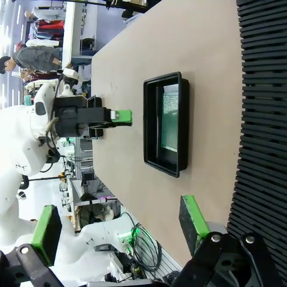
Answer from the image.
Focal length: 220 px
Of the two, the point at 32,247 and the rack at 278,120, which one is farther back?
the rack at 278,120

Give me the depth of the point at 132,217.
1030 millimeters

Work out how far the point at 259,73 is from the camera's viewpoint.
229 millimeters

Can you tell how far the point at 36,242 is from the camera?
92 millimeters

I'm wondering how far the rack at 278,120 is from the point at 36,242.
252 millimeters

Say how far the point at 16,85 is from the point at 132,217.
6765 millimeters

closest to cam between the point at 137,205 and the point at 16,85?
the point at 137,205

